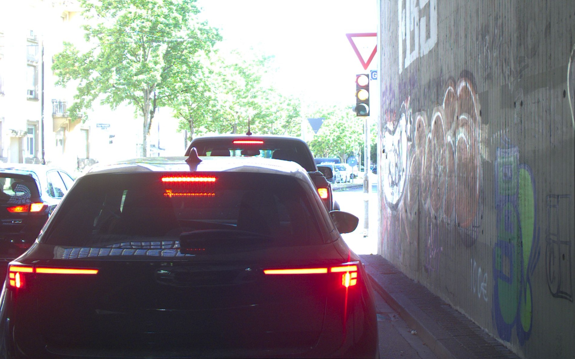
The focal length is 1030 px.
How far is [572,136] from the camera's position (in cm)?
631

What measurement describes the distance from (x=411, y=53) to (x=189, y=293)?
30.5ft

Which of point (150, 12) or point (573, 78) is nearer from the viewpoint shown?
point (573, 78)

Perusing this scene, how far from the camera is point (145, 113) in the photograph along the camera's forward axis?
221ft

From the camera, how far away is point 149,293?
14.0 ft

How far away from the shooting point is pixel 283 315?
4.35 meters

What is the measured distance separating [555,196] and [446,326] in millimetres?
2646

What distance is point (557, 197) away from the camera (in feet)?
21.5

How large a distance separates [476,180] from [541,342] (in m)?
2.43

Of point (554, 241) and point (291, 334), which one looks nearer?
point (291, 334)

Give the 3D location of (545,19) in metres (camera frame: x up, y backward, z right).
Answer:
(1.03, -6.84, 1.73)

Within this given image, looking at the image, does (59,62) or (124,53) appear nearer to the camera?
(124,53)

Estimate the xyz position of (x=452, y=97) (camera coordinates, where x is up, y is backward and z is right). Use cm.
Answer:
(79, -1037, 168)

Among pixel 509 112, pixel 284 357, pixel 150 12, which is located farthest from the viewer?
pixel 150 12

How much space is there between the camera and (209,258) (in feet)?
14.8

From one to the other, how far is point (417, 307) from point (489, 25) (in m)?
3.15

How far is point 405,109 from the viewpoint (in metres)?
13.7

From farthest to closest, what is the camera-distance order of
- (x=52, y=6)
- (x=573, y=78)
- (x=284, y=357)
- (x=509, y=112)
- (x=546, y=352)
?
1. (x=52, y=6)
2. (x=509, y=112)
3. (x=546, y=352)
4. (x=573, y=78)
5. (x=284, y=357)

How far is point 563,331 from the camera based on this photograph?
6418 mm

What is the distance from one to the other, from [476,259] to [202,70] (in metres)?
47.7

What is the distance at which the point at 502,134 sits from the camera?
8125 millimetres

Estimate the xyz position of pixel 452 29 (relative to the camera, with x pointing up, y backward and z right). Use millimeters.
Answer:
(1452, -10250, 1667)

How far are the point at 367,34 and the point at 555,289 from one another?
13.4 metres
